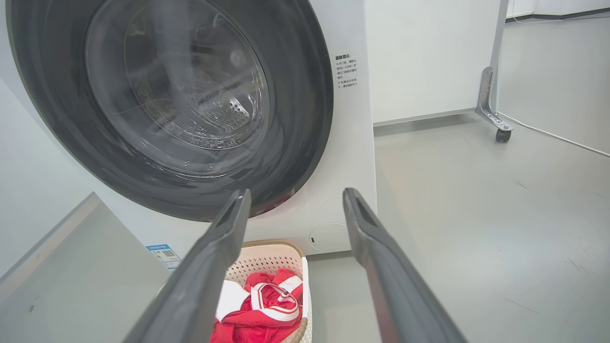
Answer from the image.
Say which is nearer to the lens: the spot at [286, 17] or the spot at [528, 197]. The spot at [286, 17].
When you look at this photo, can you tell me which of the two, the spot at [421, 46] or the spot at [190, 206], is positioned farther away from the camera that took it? The spot at [421, 46].
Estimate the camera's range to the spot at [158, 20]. 33.1 cm.
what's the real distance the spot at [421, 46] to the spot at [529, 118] 57.5 cm.
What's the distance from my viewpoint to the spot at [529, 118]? 95.2 cm.
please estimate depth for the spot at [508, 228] 57.2 cm.
